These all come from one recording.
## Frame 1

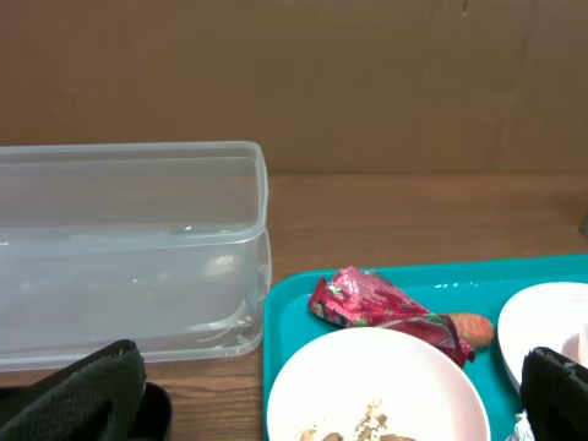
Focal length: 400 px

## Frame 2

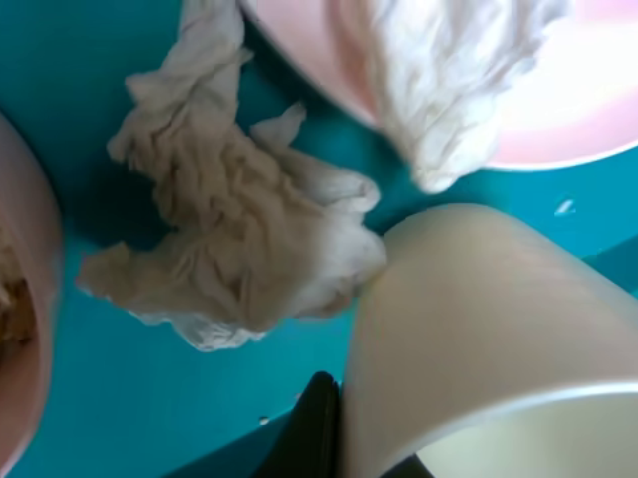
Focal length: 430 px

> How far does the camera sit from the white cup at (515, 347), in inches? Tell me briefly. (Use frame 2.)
Looks like 2.4in.
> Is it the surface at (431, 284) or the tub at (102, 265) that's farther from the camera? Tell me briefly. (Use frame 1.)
Farther: the surface at (431, 284)
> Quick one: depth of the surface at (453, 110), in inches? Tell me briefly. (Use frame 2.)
3.4in, roughly.
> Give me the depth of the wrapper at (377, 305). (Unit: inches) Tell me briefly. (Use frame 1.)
About 12.2in.
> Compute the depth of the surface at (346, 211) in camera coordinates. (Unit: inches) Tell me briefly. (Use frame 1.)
Estimated at 20.2in.
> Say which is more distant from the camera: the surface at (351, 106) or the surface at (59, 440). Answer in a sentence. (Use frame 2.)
The surface at (59, 440) is further.
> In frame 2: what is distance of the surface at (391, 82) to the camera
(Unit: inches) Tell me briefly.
Close to 3.5in.
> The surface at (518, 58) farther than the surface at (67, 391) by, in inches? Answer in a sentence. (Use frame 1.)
It's 18.0in deeper.
